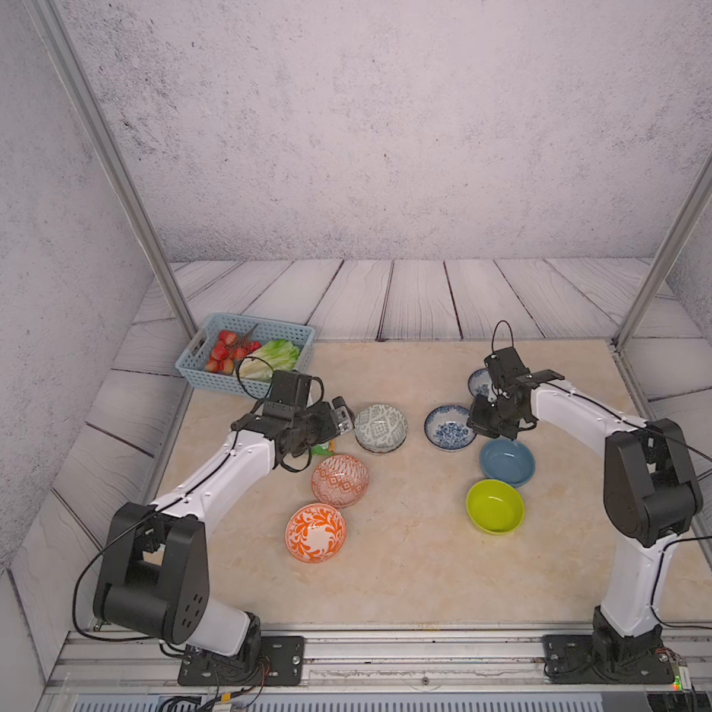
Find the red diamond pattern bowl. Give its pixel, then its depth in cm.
(339, 481), 95.5 cm
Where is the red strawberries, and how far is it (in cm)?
(228, 349), 116.5 cm
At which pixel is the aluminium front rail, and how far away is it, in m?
(426, 662), 0.757 m
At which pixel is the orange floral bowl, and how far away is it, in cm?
(316, 533), 88.1 cm
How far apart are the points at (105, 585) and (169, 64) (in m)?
0.827
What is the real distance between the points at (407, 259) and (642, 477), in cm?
72.7
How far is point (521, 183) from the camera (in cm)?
94.4
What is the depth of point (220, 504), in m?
0.512
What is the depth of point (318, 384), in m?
0.737
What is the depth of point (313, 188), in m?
0.952
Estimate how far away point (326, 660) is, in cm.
75.8
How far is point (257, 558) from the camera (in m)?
0.867
